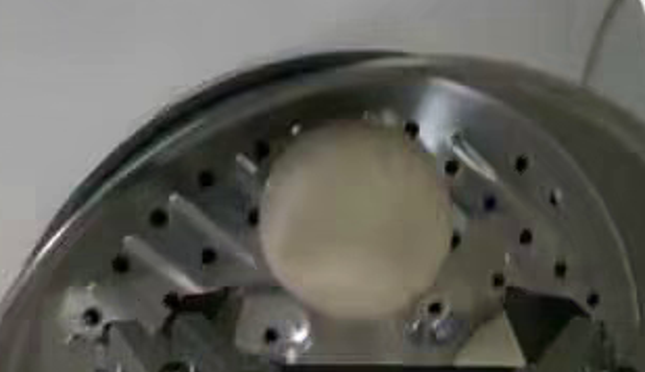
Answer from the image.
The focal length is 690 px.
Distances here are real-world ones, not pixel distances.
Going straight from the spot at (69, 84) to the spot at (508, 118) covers 25cm.
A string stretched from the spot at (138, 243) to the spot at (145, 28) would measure 18cm.
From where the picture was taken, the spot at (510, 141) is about 30cm away.
